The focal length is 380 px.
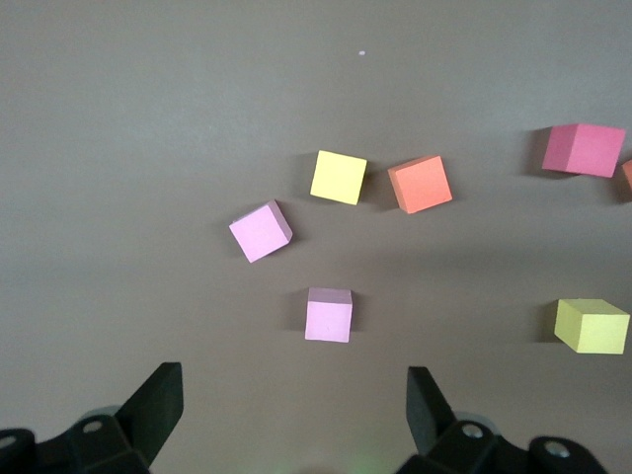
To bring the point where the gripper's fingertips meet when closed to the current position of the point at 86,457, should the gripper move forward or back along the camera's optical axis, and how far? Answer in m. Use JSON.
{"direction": "back", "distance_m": 0.074}

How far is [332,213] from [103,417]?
481 millimetres

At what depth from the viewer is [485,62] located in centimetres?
52.1

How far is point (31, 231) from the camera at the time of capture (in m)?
0.596

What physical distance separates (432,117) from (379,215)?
158mm

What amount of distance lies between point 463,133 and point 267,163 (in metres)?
0.285

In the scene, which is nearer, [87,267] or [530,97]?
[530,97]

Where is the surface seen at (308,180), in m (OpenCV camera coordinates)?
(-0.015, -0.090, 0.565)

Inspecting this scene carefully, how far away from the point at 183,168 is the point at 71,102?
0.185m

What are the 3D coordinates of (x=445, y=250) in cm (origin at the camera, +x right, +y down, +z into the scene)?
(19.2, 1.4, 57.9)

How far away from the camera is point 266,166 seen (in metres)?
0.562

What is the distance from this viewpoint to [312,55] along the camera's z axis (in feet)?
1.729

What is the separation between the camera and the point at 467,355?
61.4 centimetres

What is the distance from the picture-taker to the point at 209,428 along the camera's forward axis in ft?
2.169

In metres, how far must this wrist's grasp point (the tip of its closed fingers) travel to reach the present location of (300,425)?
0.551

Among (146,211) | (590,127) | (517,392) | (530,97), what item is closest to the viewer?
(590,127)

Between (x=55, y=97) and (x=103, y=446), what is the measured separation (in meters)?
0.620

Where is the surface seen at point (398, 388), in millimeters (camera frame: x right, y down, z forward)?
(131, 244, 630)

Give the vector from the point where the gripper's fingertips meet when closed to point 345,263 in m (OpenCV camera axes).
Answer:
(0.050, -0.028, 0.425)

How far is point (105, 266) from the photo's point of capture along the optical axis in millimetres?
604

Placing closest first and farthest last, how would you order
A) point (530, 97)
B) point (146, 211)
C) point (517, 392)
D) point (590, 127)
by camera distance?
point (590, 127) < point (530, 97) < point (146, 211) < point (517, 392)

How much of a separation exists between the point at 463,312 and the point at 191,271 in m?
0.433

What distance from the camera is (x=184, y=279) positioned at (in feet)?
1.982

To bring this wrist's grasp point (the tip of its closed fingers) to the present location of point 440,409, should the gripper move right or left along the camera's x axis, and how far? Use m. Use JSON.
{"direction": "right", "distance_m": 0.048}

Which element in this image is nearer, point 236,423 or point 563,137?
point 563,137

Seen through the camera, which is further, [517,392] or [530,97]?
[517,392]

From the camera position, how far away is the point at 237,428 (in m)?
0.659
